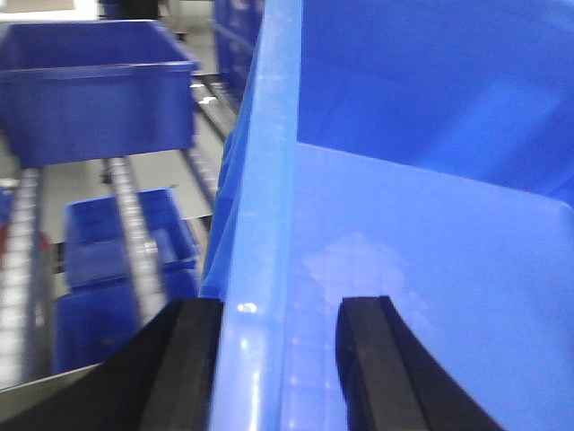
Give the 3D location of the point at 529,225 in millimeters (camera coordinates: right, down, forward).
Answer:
(213, 25, 375)

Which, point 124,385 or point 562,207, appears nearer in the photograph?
point 124,385

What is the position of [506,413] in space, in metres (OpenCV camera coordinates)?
(0.139, 0.132, 0.270)

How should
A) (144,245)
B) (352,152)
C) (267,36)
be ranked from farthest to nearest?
1. (144,245)
2. (352,152)
3. (267,36)

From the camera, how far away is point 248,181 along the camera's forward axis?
0.123 m

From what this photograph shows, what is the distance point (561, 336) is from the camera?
321 millimetres

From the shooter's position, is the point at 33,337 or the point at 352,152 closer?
the point at 352,152

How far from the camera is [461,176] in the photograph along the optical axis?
35.7 centimetres

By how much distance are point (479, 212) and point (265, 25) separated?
251 millimetres

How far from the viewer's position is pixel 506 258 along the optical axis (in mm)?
347

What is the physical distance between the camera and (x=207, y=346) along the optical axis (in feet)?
0.297

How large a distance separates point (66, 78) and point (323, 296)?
1.937ft

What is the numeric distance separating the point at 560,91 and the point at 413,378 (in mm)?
328

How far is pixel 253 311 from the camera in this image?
0.330 feet

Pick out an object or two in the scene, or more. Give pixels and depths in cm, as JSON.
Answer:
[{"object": "blue bin", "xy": [430, 224], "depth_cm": 34.0}]

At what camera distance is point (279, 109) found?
5.91 inches

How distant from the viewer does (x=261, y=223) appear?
4.42 inches

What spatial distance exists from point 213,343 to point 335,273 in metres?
0.217
